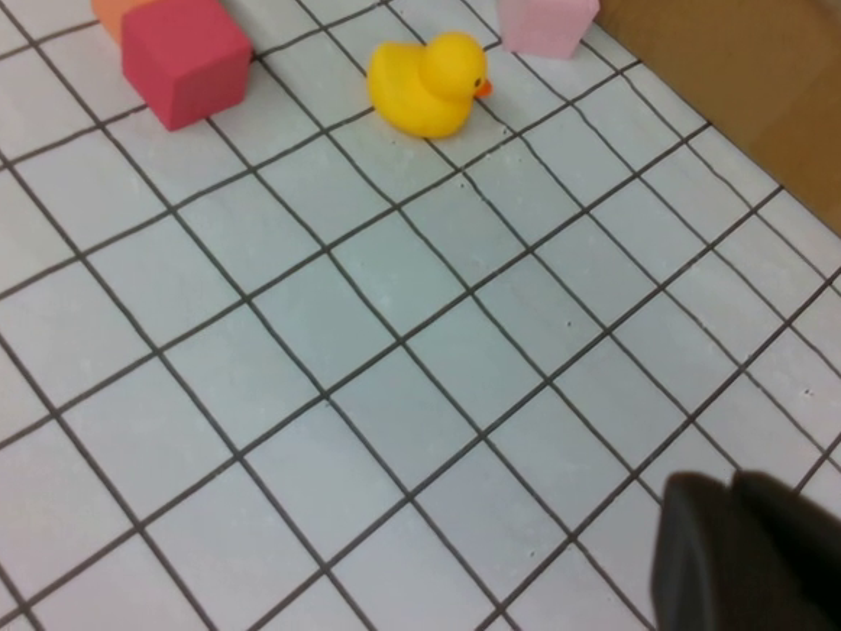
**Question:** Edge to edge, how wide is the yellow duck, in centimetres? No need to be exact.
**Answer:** 5 cm

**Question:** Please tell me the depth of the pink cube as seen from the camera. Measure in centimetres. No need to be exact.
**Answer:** 41 cm

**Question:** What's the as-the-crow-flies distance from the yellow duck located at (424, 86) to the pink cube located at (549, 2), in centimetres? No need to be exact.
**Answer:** 8 cm

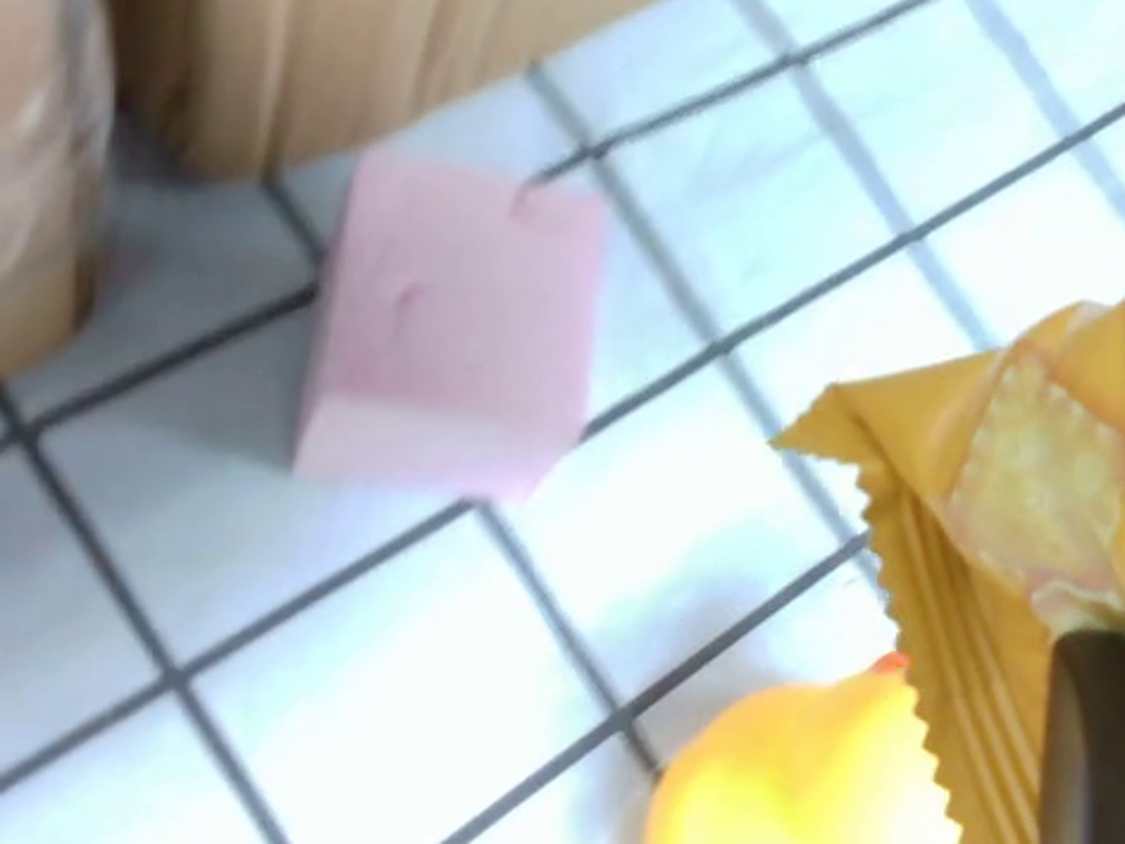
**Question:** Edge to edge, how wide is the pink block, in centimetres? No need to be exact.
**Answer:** 4 cm

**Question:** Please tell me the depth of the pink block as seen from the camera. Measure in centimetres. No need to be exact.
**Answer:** 19 cm

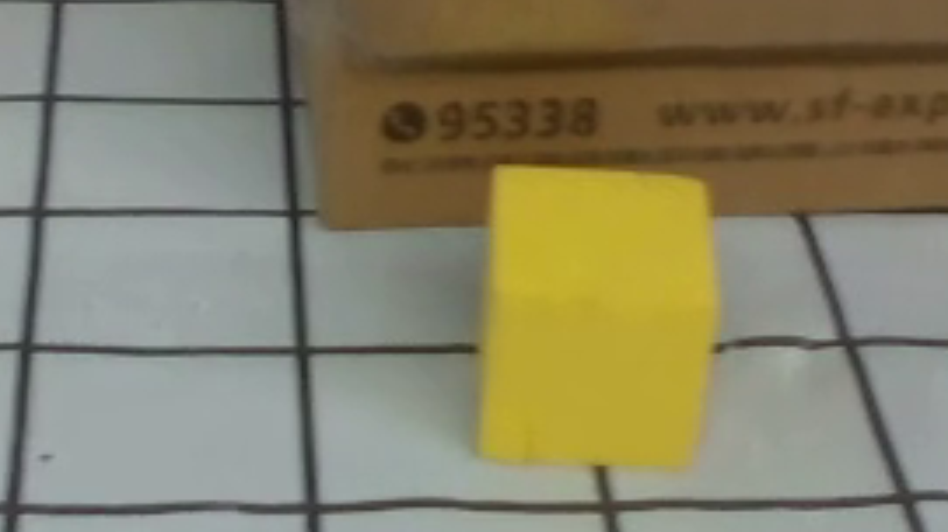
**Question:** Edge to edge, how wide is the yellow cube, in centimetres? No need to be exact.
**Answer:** 4 cm

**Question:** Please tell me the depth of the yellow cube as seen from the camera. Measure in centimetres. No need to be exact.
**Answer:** 34 cm

